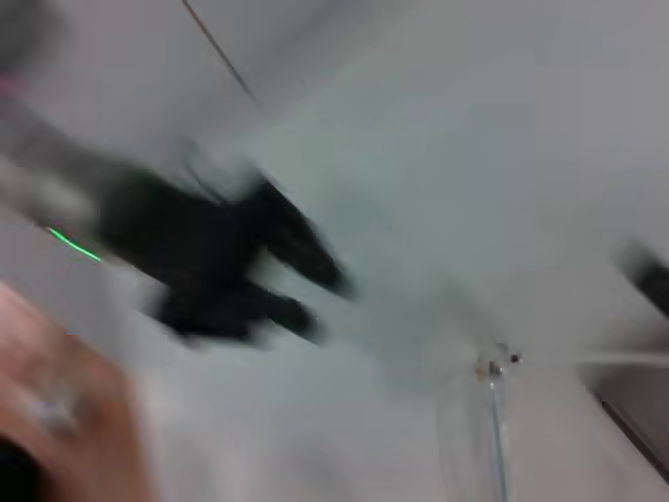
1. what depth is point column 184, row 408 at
0.542 meters
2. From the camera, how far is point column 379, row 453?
0.419 meters
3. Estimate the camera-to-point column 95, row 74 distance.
0.622 meters
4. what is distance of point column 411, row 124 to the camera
0.644 meters
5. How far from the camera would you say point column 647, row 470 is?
0.336 meters
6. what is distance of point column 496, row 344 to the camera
0.429 meters
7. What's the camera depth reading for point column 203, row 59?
0.642 meters
